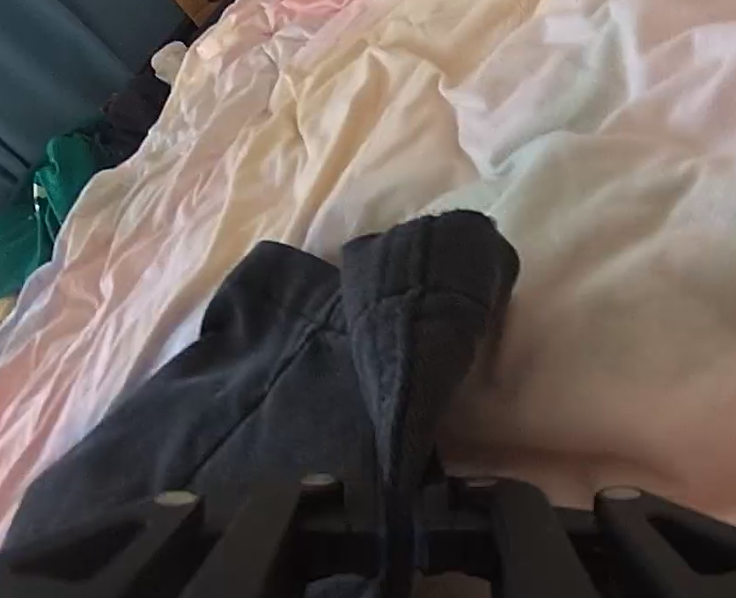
I want to know how far the surface at (635,251) is from the camera. (in cm) 16.8
I want to know how far the surface at (171,49) is from the camera. (in cm) 142.7
I want to know how far the surface at (41,397) is from the camera. (in cm) 51.8
